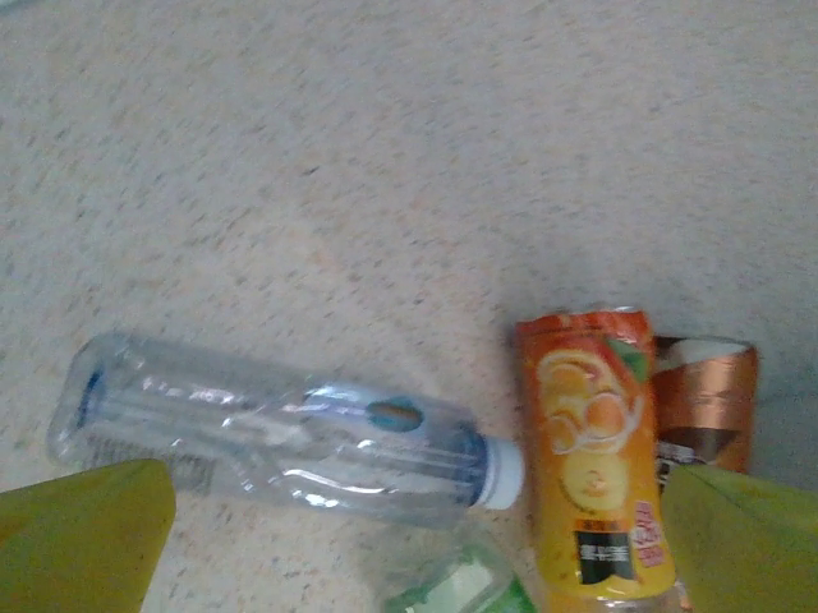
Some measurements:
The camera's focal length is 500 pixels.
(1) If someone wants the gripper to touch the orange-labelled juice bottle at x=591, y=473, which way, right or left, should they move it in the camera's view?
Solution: Right
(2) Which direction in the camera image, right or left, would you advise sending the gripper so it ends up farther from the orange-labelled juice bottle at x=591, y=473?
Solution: Left
